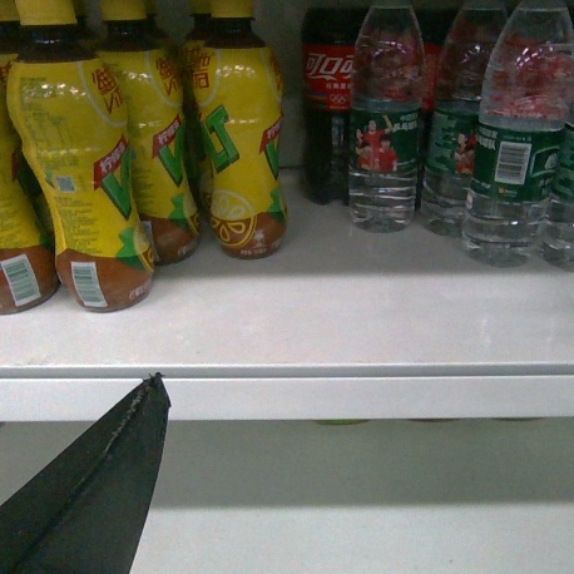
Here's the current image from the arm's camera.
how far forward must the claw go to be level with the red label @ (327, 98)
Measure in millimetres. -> about 428 mm
